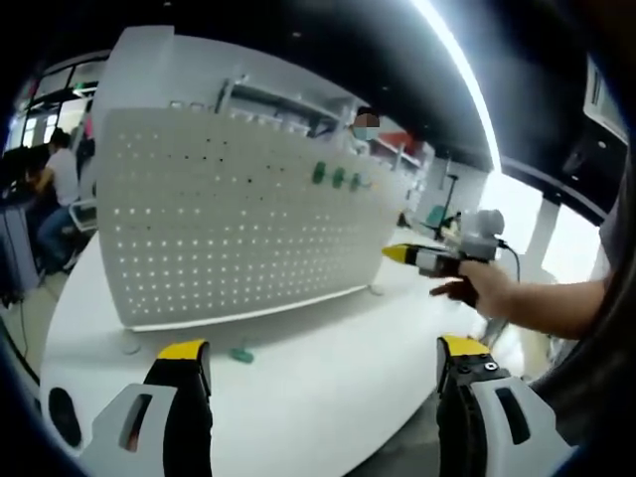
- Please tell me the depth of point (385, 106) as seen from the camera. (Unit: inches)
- 123.6in
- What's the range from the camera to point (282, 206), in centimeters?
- 36.1cm
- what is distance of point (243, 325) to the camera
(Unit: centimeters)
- 39.3cm
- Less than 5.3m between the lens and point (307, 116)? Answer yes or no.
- yes
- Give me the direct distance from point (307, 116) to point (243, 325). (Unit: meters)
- 3.014m
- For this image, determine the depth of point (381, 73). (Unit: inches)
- 87.7in
